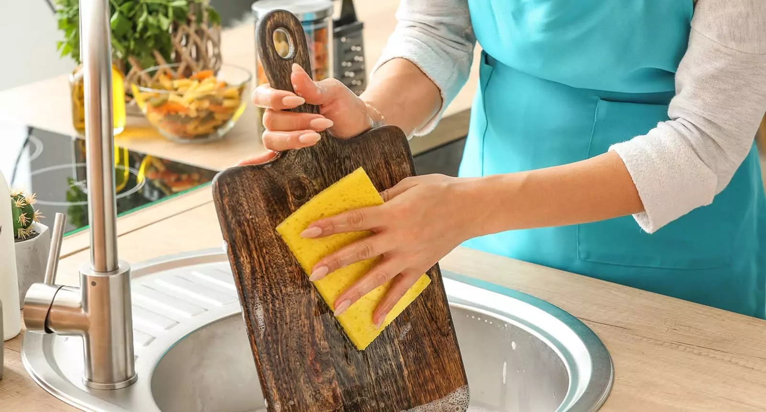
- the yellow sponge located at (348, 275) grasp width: 12 centimeters.
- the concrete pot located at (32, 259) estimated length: 9 centimeters.
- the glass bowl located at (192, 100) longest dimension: 17 centimeters.
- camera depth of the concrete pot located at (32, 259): 139 centimeters.
